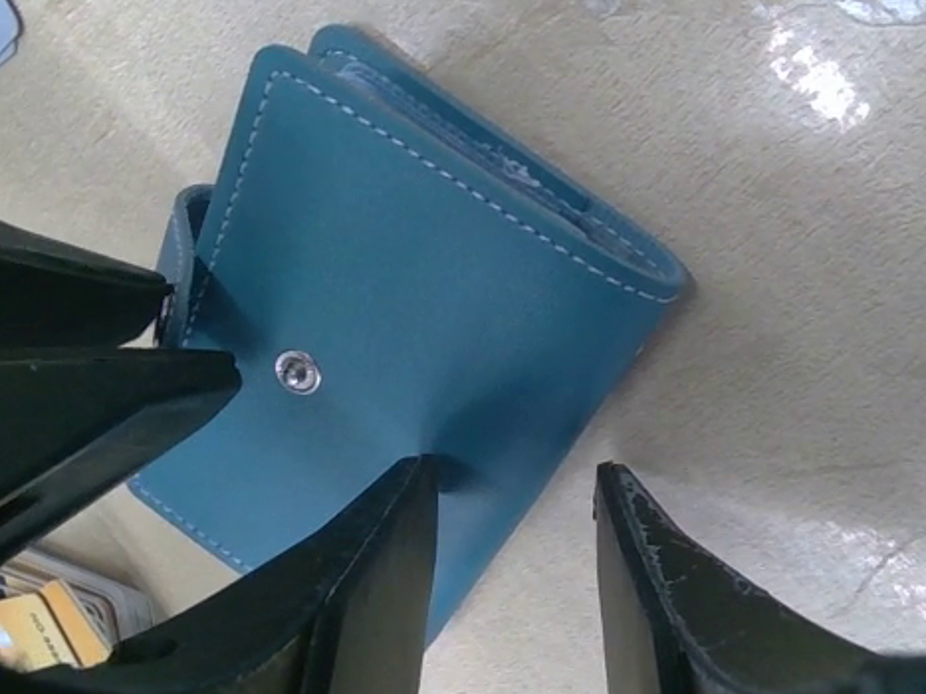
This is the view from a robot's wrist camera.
Suppose I mirror this picture across its horizontal axis. Would the orange-gold card at [32, 625] then appear on the left or right?
(1) left
(2) right
Answer: 1
Which side of the orange-gold card at [32, 625] is the midpoint between the orange-gold card at [32, 625] and the stud at [296, 373], left or right?
(1) right
(2) left
Answer: 1
Which of the orange-gold card at [32, 625] or the stud at [296, 373] would a wiper moving upward from the image's bottom border reach sooner?
(1) the orange-gold card
(2) the stud
Answer: 1
To touch the stud at [296, 373], would the camera have to travel farther than the orange-gold card at [32, 625] is from it?
(1) no
(2) yes
Answer: 1
Would the stud at [296, 373] have a bigger row number than the orange-gold card at [32, 625] in an image array where row 0 is the top?
(1) no
(2) yes
Answer: 1
Starting at the camera, which would the arm touch after the longer straight move, the orange-gold card at [32, 625] or the stud at [296, 373]?
(1) the stud
(2) the orange-gold card
Answer: 2
